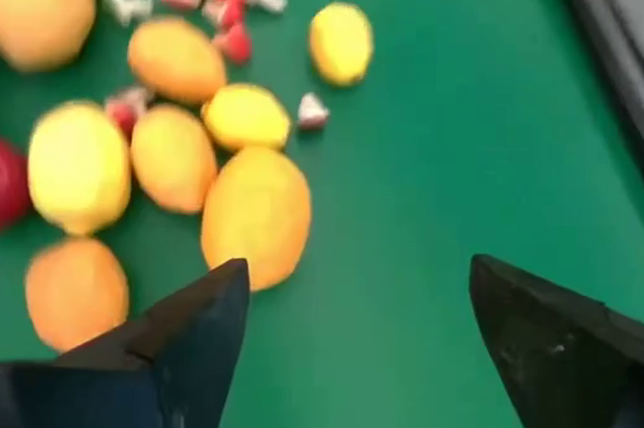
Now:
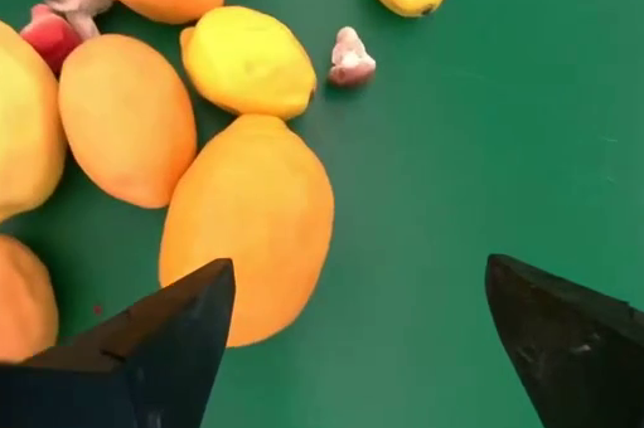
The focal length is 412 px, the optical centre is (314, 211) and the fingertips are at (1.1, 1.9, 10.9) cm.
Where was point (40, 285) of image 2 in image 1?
[117, 273]
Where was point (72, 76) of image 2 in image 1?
[142, 133]
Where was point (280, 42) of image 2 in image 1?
[268, 102]
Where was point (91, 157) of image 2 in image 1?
[153, 181]
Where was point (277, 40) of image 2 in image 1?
[266, 101]
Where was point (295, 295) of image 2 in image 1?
[290, 252]
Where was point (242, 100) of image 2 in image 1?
[245, 139]
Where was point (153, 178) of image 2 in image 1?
[192, 191]
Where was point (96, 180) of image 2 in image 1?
[155, 197]
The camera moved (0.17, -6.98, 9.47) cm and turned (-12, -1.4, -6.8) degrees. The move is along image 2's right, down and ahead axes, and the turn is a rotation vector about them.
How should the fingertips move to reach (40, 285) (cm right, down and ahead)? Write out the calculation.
In image 1: (117, 273)
Lens distortion: small
With the camera's turn undone = (117, 273) rotated by (12, 1.4, 6.8) degrees = (129, 163)
Shift in y = 163 − 285 = -122 px
Pixels from centre = 163 − 211 = -48 px
Depth = (focal length × move down − pixels from centre × move ahead) / shift = (412 × (-6.98) − (-48) × 9.47) / (-122) = (-2875.76 − (-454.56)) / (-122) = -2421.2 / (-122) = 19.8 cm
Right of the camera = (x − centre x) × depth / focal length = (40 − 314) × 19.8 / 412 = -13.2 cm
Down from the camera = (y − centre y) × depth / focal length = (285 − 211) × 19.8 / 412 = 3.6 cm
From the fingertips = (right, down, depth) − fingertips = (-13.2, 3.6, 19.8) − (1.1, 1.9, 10.9) = (-14.3, 1.7, 8.9) cm
Between the fingers? no
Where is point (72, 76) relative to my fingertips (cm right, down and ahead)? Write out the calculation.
In image 1: (142, 133)
Lens distortion: small
With the camera's turn undone = (142, 133) rotated by (12, 1.4, 6.8) degrees = (158, 19)
Shift in x = 158 − 72 = 86 px
Pixels from centre = 158 − 314 = -156 px
Depth = (focal length × move right − pixels from centre × move ahead) / shift = (412 × 0.17 − (-156) × 9.47) / 86 = (70.04 − (-1477.32)) / 86 = 1547.36 / 86 = 18.0 cm
Right of the camera ≈ -10.7 cm
Down from the camera ≈ -6.0 cm
From the fingertips = (right, down, depth) − fingertips = (-10.7, -6.0, 18.0) − (1.1, 1.9, 10.9) = (-11.8, -7.9, 7.1) cm
Between the fingers? no
